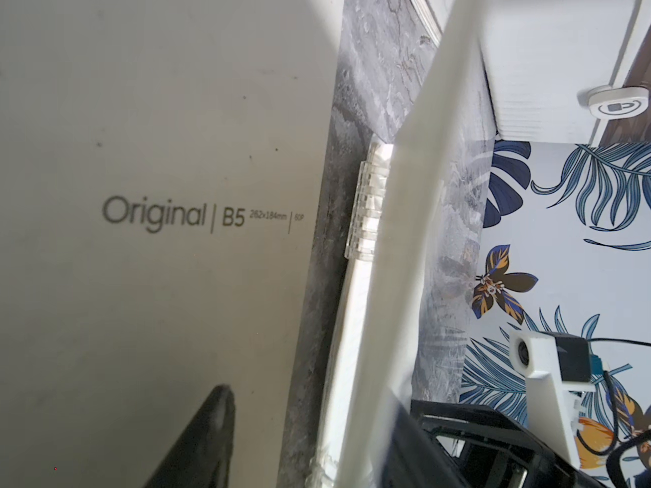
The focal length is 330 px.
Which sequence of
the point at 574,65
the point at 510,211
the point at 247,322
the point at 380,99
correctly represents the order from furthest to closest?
the point at 510,211 → the point at 574,65 → the point at 380,99 → the point at 247,322

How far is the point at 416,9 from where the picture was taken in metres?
0.211

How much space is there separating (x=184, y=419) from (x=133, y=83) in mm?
88

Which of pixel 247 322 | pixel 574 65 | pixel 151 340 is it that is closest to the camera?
pixel 151 340

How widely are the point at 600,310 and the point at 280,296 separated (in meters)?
0.640

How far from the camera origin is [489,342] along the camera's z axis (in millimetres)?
660

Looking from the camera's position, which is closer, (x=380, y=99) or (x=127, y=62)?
(x=127, y=62)

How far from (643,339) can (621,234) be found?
15.1cm

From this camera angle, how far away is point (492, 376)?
66.1 centimetres

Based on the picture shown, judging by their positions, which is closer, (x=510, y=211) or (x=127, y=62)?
(x=127, y=62)

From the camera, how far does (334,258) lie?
0.170 metres

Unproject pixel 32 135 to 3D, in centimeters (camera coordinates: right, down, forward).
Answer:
(-5.6, -1.9, 5.9)

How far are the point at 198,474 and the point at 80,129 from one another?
0.222 feet

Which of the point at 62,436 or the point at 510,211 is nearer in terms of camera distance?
the point at 62,436

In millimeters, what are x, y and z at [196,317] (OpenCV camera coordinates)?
(-39, 20, 99)

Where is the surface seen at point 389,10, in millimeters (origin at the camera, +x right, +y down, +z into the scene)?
(35, -123, 181)

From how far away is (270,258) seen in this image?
0.404 feet

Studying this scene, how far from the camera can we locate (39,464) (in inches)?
2.79

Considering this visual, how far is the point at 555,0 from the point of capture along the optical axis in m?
0.299

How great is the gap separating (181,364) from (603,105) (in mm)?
509

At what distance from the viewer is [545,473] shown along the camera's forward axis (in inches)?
10.48

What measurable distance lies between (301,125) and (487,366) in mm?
671

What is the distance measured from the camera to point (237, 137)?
0.100 m
